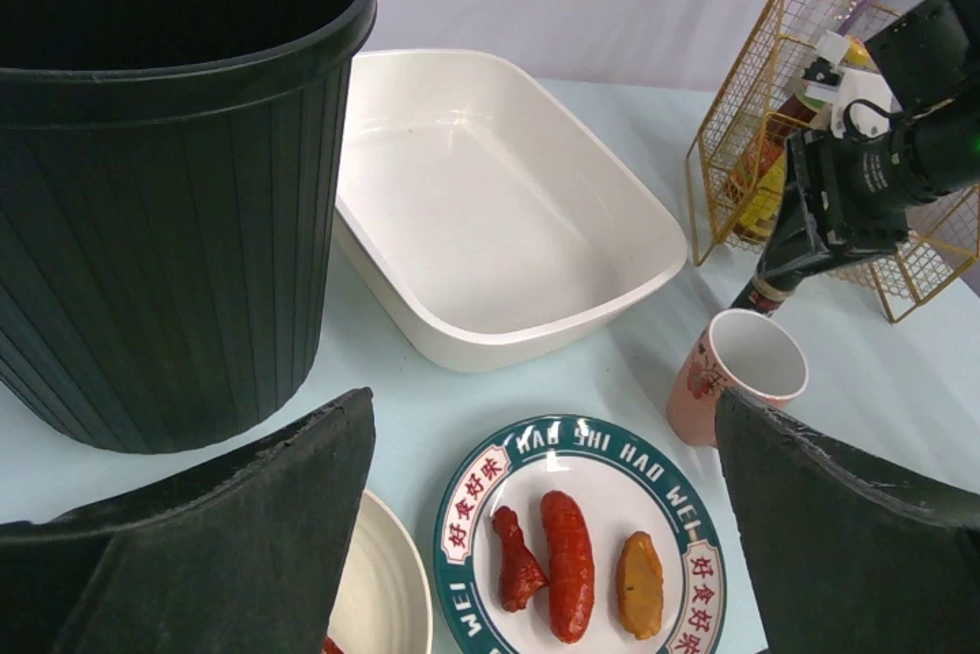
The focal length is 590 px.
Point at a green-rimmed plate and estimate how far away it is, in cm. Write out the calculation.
Pixel: (572, 455)
Edges: (434, 534), (716, 534)
Size in the image = 716 - 434 = 282 px
Physical size ~ 19.9 cm
Distance from the camera = focal length * physical size / size in the image = 590 * 19.9 / 282 = 41.6 cm
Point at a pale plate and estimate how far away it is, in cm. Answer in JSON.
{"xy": [383, 612], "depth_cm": 34.0}
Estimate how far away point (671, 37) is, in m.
0.84
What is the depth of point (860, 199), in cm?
43.1
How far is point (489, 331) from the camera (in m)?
0.50
